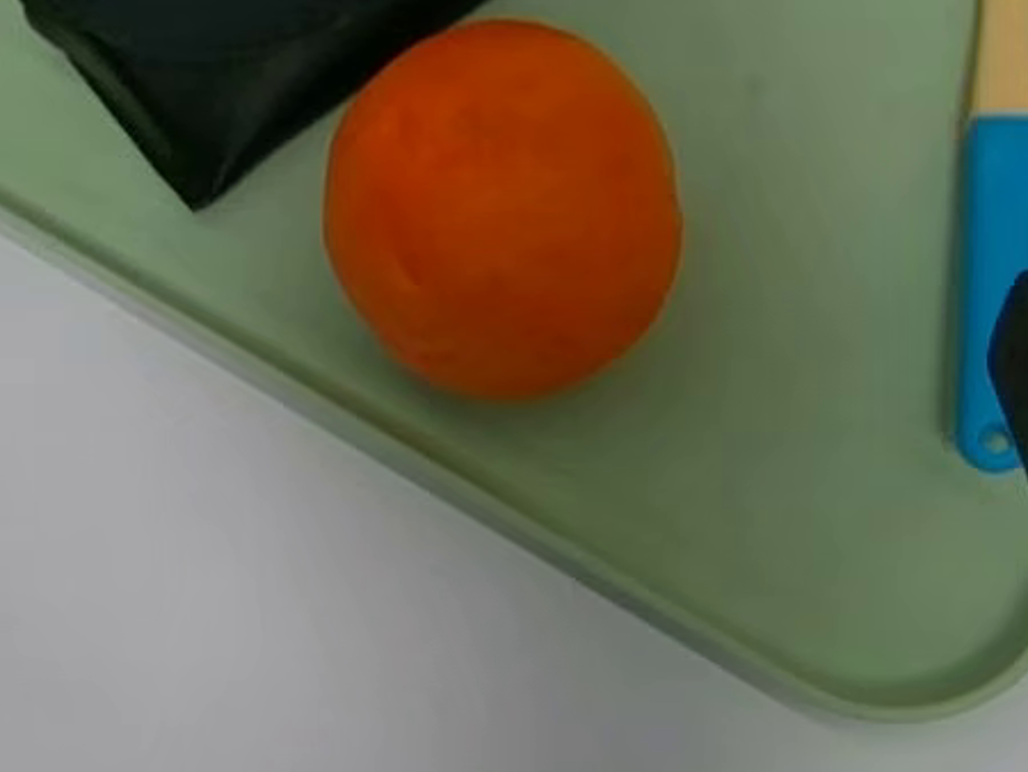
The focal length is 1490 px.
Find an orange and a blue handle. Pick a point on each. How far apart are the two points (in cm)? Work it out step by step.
Orange: pixel (501, 186), depth: about 27.7 cm
Blue handle: pixel (1008, 133), depth: about 30.8 cm
Gap in the image plane: about 11.2 cm
Depth gap = 30.8 - 27.7 = 3.1 cm
Straight-line distance = sqrt(gap in the image plane^2 + depth gap^2) = sqrt(11.2^2 + 3.1^2) = 11.6 cm
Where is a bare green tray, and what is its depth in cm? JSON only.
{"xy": [745, 483], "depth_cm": 32.3}
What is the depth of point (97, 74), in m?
0.374
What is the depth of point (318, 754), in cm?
33.8
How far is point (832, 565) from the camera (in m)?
0.314
